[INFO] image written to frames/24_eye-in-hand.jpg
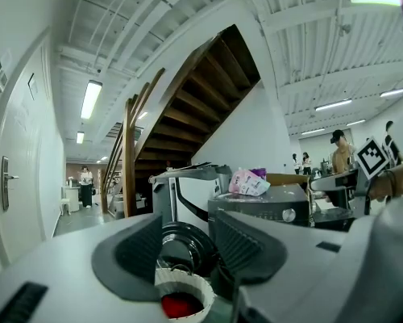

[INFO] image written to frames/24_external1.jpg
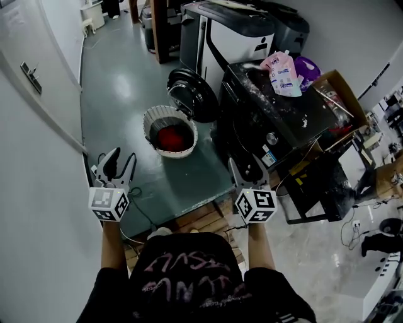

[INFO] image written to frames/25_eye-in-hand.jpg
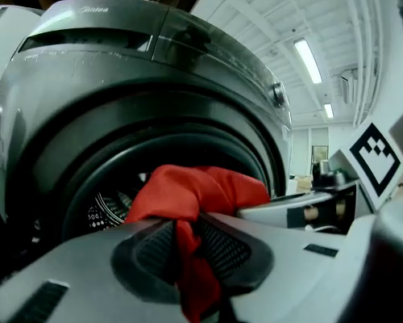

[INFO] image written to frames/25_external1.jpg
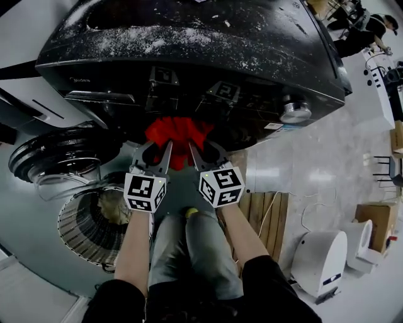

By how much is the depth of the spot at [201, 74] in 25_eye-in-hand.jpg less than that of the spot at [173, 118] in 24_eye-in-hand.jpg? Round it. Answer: 4 feet
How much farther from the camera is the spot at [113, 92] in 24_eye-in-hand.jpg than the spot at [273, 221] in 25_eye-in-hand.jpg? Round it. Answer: 5 feet
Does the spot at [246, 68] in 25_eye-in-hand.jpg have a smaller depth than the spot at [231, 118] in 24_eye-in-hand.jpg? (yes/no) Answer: yes
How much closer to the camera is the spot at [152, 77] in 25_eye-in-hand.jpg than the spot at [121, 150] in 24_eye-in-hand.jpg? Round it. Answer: 6 feet
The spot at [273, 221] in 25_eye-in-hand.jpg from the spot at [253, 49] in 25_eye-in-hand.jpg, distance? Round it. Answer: 9 feet
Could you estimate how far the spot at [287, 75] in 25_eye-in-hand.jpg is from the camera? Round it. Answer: 7 feet
